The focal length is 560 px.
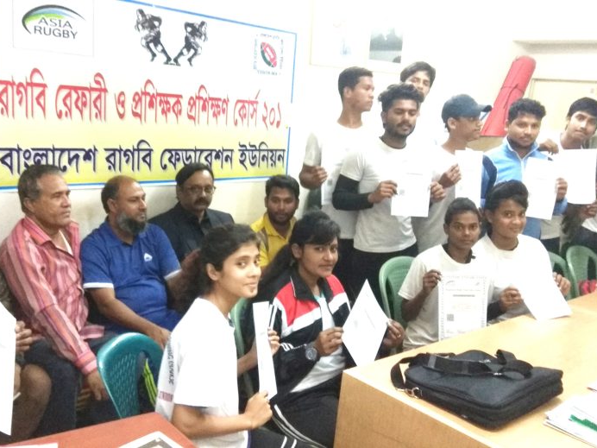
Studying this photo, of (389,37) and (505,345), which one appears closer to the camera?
(505,345)

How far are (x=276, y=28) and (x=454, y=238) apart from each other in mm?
1842

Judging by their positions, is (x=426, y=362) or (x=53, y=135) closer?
(x=426, y=362)

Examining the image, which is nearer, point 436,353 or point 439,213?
point 436,353

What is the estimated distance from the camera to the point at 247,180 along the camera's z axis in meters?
3.64

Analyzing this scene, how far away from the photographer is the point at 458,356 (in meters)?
1.87

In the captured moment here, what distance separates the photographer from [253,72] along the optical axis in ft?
11.5

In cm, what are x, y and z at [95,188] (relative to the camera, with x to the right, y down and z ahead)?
(-106, -18, 290)

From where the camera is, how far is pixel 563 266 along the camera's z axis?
355 centimetres

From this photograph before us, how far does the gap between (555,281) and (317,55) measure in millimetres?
2129

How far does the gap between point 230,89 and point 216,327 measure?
6.82 feet

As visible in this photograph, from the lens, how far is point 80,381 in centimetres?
229

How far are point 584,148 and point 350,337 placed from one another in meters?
2.67

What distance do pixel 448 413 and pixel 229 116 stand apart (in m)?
2.34

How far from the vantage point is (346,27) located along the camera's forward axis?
395cm

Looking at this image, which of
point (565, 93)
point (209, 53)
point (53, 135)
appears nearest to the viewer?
point (53, 135)

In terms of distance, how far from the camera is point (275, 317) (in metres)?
2.11

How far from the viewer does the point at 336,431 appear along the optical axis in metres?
1.86

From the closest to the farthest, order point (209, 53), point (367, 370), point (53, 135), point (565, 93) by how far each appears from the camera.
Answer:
point (367, 370)
point (53, 135)
point (209, 53)
point (565, 93)

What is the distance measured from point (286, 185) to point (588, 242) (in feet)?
7.36

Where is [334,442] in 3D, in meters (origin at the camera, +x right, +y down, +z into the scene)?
(0.12, 0.74, 1.89)

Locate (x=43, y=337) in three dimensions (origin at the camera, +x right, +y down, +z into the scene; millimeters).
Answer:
(-1050, 469, 2284)

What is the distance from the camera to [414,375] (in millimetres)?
1718
